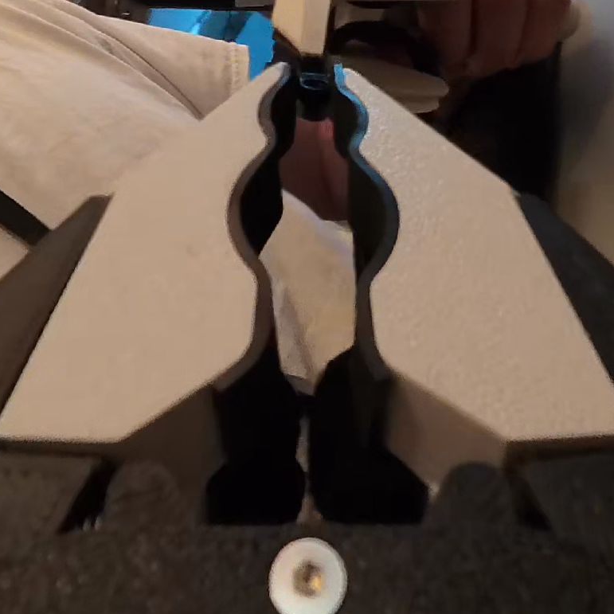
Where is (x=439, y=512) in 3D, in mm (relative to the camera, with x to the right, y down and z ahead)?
(12, 17, 64)

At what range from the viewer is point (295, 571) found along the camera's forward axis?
0.059 metres

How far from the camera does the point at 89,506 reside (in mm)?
67

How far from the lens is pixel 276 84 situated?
116 mm

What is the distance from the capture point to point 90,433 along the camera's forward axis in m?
0.070

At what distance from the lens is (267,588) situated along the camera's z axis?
5.7 centimetres

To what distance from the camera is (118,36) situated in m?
0.406

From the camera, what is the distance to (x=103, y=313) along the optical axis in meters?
0.080

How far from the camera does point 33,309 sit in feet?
0.264

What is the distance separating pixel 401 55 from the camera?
217 mm
